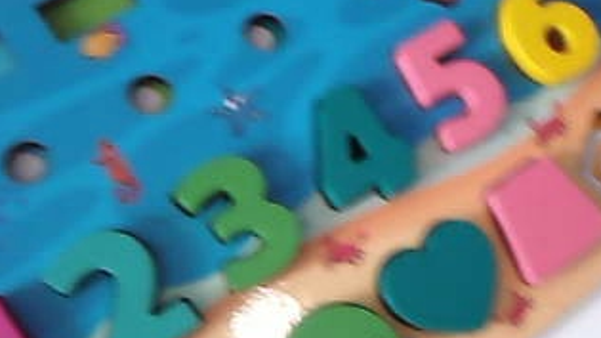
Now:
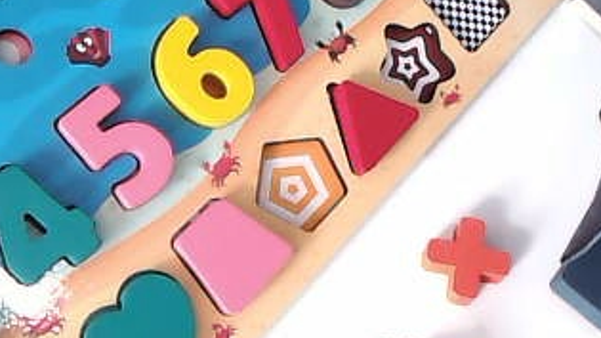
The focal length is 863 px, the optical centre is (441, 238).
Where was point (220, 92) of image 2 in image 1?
[562, 47]
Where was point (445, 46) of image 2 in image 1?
out of view
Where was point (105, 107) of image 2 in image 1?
[445, 44]
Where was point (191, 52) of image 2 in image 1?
[540, 2]
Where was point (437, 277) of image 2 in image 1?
out of view
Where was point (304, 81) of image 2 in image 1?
out of view
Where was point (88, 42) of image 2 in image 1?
out of view
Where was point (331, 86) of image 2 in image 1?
out of view
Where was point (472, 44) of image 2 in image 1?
out of view
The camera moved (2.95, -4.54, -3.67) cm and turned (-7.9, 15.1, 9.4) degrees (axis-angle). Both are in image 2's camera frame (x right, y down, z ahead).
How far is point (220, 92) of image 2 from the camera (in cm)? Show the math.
Same point in image 1: (562, 47)
Lens distortion: small
With the camera's turn undone = (562, 47) rotated by (7.9, -15.1, -9.4) degrees = (290, -83)
Parallax in y = -83 - 92 = -175 px
Pixels from centre = -83 - 238 = -321 px
Depth = (focal length · move down - pixels from centre · move ahead) / parallax = (863 · (-4.54) - (-321) · (-3.67)) / (-175) = (-3918.02 - 1178.07) / (-175) = -5096.09 / (-175) = 29.1 cm
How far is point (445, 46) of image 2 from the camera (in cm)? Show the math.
Same point in image 1: out of view, so can't triangulate
Depth by eye ≈ 34.1 cm
